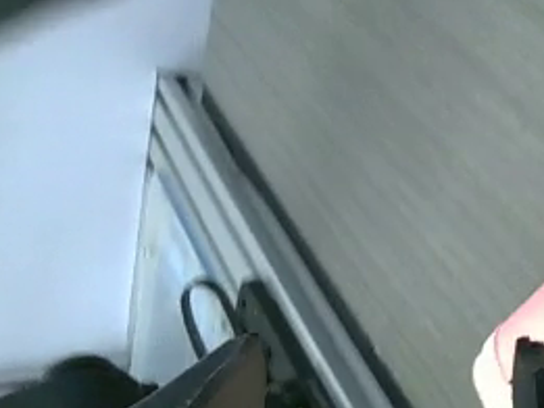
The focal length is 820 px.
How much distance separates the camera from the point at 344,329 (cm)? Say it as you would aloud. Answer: Thirty-seven centimetres
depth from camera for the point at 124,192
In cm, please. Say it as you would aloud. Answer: Sixty-six centimetres
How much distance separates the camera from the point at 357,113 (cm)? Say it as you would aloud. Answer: Thirty-five centimetres
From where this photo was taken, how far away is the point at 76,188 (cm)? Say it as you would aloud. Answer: Sixty-five centimetres
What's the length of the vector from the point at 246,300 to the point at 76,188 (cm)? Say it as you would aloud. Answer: Twenty-four centimetres
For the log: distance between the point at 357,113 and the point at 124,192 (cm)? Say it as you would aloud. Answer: Thirty-five centimetres
